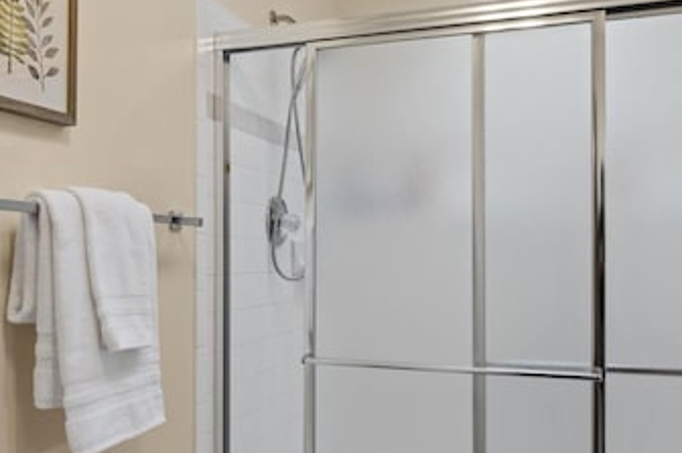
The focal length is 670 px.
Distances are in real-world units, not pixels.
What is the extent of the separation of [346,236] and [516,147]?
52 centimetres

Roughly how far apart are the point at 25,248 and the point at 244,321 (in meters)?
0.92

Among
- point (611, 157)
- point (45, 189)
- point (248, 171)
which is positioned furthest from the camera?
point (248, 171)

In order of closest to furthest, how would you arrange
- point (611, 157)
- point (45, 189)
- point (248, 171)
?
point (45, 189) → point (611, 157) → point (248, 171)

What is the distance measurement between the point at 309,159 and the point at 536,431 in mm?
953

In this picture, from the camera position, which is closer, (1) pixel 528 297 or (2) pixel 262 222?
(1) pixel 528 297

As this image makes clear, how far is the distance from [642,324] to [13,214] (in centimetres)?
141

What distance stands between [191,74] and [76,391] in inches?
38.5

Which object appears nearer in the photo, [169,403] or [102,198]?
[102,198]

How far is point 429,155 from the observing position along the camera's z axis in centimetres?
179

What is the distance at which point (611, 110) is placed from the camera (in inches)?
64.1

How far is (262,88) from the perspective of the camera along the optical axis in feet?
7.14

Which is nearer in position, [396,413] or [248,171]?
[396,413]

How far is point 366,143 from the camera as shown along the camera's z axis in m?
1.87

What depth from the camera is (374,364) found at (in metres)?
1.84

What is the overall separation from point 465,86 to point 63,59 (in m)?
0.97

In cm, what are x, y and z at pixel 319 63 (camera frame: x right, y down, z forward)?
(-6, -46, 192)

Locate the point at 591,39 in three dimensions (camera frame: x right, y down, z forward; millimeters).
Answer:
(620, -460, 1647)

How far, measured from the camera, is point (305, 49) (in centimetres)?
194

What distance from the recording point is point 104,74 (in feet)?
5.03

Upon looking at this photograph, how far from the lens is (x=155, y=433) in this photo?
67.3 inches

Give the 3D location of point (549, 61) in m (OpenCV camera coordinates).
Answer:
(0.53, -0.41, 1.68)

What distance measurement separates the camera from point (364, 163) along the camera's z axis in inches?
73.5
